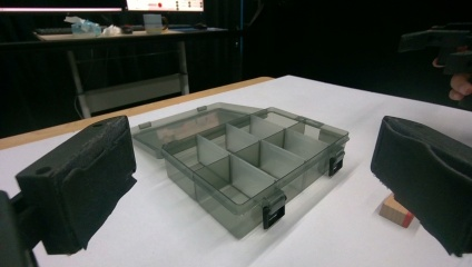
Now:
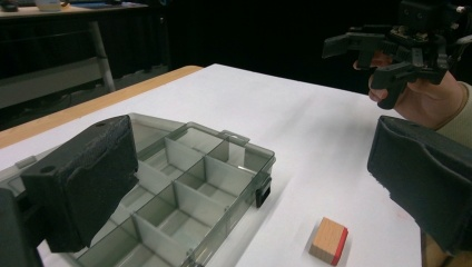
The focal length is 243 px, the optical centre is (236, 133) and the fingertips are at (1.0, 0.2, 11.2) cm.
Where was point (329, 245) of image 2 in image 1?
[400, 207]
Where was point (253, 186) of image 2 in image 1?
[328, 153]
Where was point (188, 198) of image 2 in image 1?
[272, 156]
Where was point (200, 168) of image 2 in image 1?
[281, 138]
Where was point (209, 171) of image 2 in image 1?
[287, 142]
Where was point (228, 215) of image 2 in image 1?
[307, 167]
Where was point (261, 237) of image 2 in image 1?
[332, 197]
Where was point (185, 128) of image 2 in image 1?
[266, 112]
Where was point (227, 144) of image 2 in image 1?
[304, 125]
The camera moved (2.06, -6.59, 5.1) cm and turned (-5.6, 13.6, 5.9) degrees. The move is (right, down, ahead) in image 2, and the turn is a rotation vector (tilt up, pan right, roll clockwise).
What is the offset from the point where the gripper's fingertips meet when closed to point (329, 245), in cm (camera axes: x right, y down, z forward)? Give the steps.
Match in image 1: (400, 207)
Lens distortion: small
With the camera's turn undone = (400, 207) rotated by (5.6, -13.6, -5.9) degrees = (329, 163)
Shift in y = 163 - 245 = -82 px
Pixels from centre = 163 - 133 = 30 px
Depth = (focal length * move down - pixels from centre * move ahead) / shift = (243 * (-6.59) - 30 * 5.1) / (-82) = (-1601.37 - 153) / (-82) = -1754.37 / (-82) = 21.4 cm
Right of the camera = (x - centre x) * depth / focal length = (329 - 236) * 21.4 / 243 = 8.2 cm
Down from the camera = (y - centre y) * depth / focal length = (245 - 133) * 21.4 / 243 = 9.9 cm
Offset = (right, down, depth) - fingertips = (8.2, 9.9, 21.4) - (1.0, 0.2, 11.2) = (7.2, 9.7, 10.2) cm
Would the fingertips close on that exact spot? no
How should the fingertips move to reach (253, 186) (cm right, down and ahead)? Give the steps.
Match in image 1: (328, 153)
Lens distortion: small
With the camera's turn undone = (328, 153) rotated by (5.6, -13.6, -5.9) degrees = (267, 123)
Shift in y = 123 - 186 = -63 px
Pixels from centre = 123 - 133 = -10 px
Depth = (focal length * move down - pixels from centre * move ahead) / shift = (243 * (-6.59) - (-10) * 5.1) / (-63) = (-1601.37 - (-51)) / (-63) = -1550.37 / (-63) = 24.6 cm
Right of the camera = (x - centre x) * depth / focal length = (253 - 236) * 24.6 / 243 = 1.7 cm
Down from the camera = (y - centre y) * depth / focal length = (186 - 133) * 24.6 / 243 = 5.4 cm
Offset = (right, down, depth) - fingertips = (1.7, 5.4, 24.6) - (1.0, 0.2, 11.2) = (0.7, 5.2, 13.4) cm
Would the fingertips close on that exact spot? no
